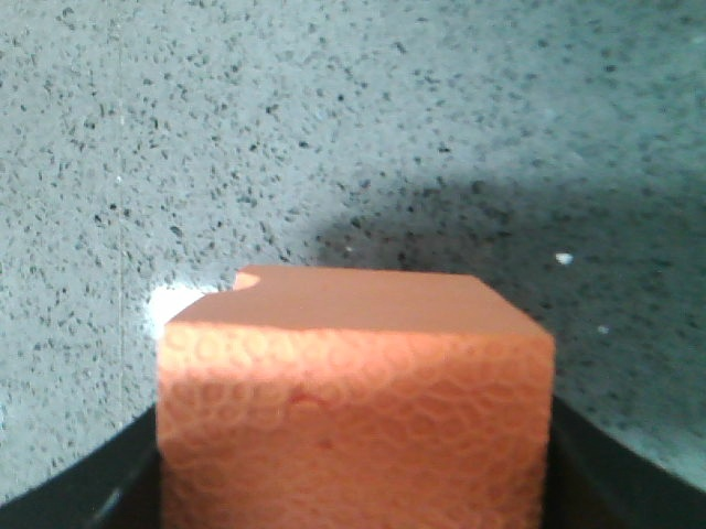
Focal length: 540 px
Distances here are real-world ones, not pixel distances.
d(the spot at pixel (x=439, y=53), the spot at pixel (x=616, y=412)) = 0.111 m
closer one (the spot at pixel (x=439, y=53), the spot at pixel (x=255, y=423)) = the spot at pixel (x=255, y=423)
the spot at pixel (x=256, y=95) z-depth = 0.163 m
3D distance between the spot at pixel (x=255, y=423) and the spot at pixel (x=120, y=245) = 0.114 m
